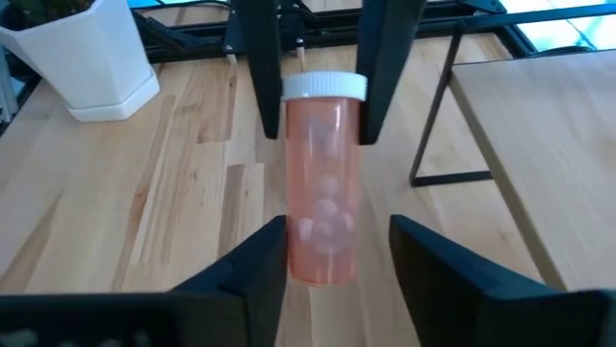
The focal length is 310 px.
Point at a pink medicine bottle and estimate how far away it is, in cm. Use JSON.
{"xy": [323, 94], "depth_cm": 9.0}
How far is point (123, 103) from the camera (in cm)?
40.4
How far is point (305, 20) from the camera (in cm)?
49.5
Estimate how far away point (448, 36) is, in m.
0.490
